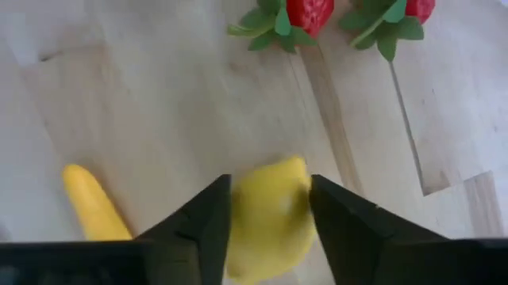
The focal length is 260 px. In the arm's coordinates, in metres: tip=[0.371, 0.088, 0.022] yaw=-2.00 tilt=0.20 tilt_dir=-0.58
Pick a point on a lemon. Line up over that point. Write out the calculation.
Lemon: pixel (270, 215)
Going straight down, the gripper lands at: (278, 185)
Error right in the image ~ -0.004 m
Error up in the image ~ -0.011 m
Image right, in the arm's axes = (cos(yaw), sin(yaw)) = (cos(-2.00), sin(-2.00)) = (-0.416, -0.909)
Image up, in the arm's axes = (-sin(yaw), cos(yaw)) = (0.909, -0.416)
Move = error right * image right + error up * image up = -0.004 * (-0.416, -0.909) + (-0.011) * (0.909, -0.416) = (-0.008, 0.008) m
New position = tip + move = (0.371, 0.088) + (-0.008, 0.008) = (0.363, 0.096) m
Length of the move = sqrt((-0.008)**2 + 0.008**2) = 0.011 m
Lined up already (within 0.02 m)? 0.011 < 0.02, so yes
